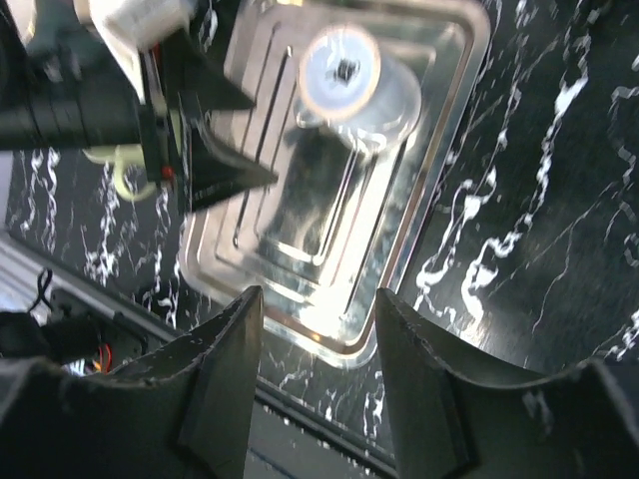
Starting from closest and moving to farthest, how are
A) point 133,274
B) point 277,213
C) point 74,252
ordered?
point 277,213
point 133,274
point 74,252

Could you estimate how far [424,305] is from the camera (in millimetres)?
360

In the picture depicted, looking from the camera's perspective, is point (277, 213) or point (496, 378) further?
point (277, 213)

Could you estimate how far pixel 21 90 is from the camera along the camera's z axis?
22.4 centimetres

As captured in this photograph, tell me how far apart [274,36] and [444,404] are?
1.396 ft

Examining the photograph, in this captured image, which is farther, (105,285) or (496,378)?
(105,285)

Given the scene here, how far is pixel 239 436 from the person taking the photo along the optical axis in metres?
0.10

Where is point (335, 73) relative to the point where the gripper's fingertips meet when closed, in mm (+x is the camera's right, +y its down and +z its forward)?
(11, -143, 134)

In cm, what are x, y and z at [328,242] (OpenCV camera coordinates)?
(0.6, -0.1, 39.6)

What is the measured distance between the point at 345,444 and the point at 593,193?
1.073ft

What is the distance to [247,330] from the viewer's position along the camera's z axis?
114 mm

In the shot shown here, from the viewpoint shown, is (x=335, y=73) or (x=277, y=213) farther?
(x=277, y=213)

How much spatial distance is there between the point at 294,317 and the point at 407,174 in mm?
189

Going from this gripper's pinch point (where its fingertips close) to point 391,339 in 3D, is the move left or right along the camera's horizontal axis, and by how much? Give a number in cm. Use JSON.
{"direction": "right", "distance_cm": 2.1}

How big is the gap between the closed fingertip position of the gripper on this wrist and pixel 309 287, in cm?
26.1

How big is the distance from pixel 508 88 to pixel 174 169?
0.27m

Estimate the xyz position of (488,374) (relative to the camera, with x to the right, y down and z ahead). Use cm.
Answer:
(2.9, 2.3, 6.8)

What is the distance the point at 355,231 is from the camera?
0.38 metres

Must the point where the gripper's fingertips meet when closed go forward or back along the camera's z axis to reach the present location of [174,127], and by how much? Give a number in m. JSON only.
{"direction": "forward", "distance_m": 0.111}

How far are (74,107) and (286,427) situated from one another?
14.35 inches

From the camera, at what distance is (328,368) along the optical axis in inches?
15.98

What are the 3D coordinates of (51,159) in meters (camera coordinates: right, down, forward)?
(-0.405, -0.126, 0.575)

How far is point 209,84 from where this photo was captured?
317 millimetres

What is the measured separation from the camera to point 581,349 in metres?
0.31

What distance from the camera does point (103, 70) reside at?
0.787ft

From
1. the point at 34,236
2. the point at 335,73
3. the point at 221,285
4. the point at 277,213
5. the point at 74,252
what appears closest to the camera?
the point at 335,73

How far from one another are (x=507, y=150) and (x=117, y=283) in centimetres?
50.2
